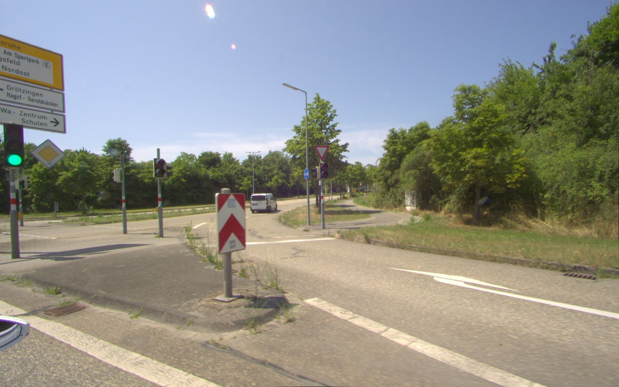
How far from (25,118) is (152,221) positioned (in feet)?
43.2

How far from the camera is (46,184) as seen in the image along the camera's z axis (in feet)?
139

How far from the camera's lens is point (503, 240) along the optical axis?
9.61 metres

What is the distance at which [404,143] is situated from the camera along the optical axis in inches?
1093

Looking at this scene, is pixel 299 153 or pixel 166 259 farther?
pixel 299 153

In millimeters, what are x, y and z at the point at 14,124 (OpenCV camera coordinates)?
(-9336, -2265, 10025)

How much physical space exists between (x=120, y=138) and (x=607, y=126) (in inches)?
2253

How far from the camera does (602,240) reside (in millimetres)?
10002

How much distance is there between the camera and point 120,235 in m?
13.8

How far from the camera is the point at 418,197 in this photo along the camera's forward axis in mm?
21636

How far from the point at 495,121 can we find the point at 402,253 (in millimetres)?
9237

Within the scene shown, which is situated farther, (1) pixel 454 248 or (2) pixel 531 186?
(2) pixel 531 186

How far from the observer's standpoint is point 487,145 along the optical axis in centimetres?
1518

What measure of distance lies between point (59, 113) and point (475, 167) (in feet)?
53.6

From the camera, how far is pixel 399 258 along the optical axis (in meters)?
8.08

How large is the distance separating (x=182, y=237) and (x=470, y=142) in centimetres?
1353

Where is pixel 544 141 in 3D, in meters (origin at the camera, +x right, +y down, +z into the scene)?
(12.48, -2.95, 16.84)

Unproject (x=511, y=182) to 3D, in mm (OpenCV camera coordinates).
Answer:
(8708, -695, 13669)

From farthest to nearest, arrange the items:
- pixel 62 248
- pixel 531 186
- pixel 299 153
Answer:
pixel 299 153
pixel 531 186
pixel 62 248

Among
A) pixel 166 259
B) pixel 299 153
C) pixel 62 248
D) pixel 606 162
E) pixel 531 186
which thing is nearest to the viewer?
pixel 166 259

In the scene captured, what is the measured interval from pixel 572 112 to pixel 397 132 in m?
14.4

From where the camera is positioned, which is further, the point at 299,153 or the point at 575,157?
the point at 299,153

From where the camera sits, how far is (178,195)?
59.3 m
